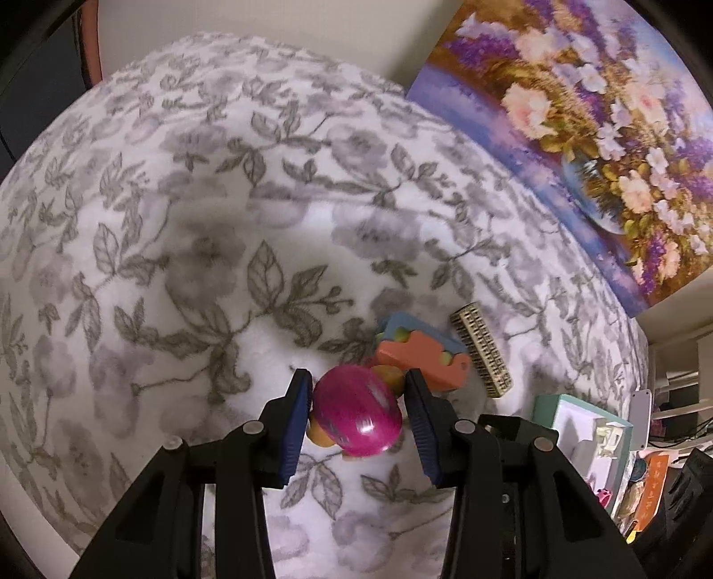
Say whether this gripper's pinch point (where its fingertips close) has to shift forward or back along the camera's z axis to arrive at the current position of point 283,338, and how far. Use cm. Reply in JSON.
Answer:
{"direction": "forward", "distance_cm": 4.0}

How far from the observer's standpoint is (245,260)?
17.7cm

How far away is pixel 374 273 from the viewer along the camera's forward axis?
202 mm

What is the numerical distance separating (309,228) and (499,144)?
0.30 meters

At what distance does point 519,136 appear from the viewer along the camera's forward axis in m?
0.27

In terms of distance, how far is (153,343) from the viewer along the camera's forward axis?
0.14m

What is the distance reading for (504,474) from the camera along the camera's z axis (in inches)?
2.39

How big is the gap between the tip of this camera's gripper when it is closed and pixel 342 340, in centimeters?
5.3

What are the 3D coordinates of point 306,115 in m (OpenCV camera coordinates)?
(-0.052, -0.203, 0.237)

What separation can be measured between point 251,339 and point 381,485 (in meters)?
0.13

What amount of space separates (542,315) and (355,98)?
1.097 ft

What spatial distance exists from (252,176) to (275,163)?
2.4 centimetres

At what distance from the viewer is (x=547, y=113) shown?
0.22 meters

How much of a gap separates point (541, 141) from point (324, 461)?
16.93 inches

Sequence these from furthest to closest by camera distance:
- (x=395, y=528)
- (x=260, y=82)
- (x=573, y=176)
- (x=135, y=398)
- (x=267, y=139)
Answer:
1. (x=573, y=176)
2. (x=260, y=82)
3. (x=267, y=139)
4. (x=395, y=528)
5. (x=135, y=398)

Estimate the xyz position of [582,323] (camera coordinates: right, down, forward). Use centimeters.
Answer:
(30.0, 2.3, 26.9)

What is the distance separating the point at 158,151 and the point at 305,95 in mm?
176

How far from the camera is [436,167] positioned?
261mm

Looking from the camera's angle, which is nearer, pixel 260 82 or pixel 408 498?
pixel 408 498

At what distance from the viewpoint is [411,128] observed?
27.4 cm

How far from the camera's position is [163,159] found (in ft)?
0.59

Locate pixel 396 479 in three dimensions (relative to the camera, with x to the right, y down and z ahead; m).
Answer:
(0.029, 0.121, 0.163)

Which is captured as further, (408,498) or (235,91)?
(235,91)

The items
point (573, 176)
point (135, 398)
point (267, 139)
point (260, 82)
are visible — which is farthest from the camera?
point (573, 176)

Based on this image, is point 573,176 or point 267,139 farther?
point 573,176

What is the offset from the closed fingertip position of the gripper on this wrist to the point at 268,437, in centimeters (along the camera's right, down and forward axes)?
(-2.6, 0.5, -5.8)

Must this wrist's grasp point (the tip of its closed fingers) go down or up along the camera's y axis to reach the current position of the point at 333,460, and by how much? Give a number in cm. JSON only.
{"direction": "down", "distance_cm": 6.5}
